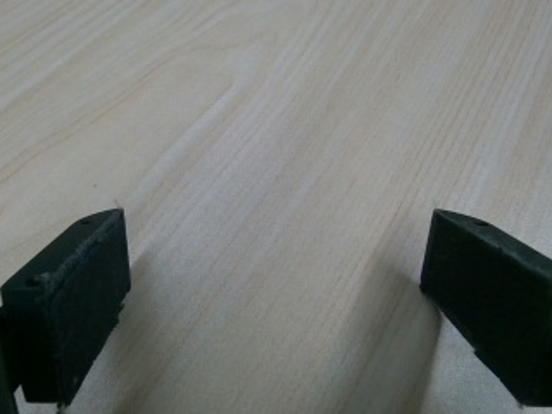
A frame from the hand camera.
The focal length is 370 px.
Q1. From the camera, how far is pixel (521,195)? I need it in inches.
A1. 4.8 inches

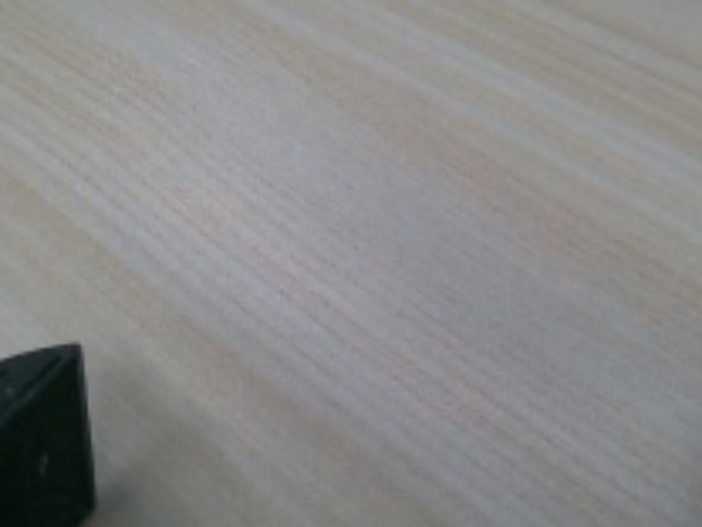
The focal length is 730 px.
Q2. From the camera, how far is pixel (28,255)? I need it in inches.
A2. 4.5 inches

